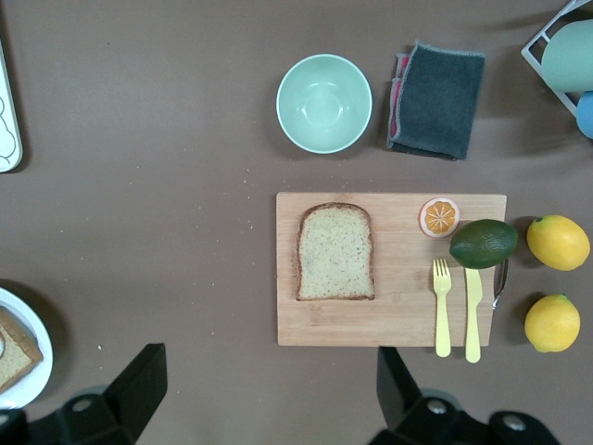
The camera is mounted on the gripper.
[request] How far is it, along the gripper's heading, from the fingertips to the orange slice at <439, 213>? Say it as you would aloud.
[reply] three hundred fifty-one millimetres
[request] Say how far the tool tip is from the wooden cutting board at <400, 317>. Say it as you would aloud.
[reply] four hundred twenty-seven millimetres
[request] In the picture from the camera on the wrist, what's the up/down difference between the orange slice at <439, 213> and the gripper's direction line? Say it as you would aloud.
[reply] up: thirty-four millimetres
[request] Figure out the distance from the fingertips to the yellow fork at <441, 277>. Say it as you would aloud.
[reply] four hundred twenty-one millimetres
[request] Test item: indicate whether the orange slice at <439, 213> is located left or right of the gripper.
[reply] right
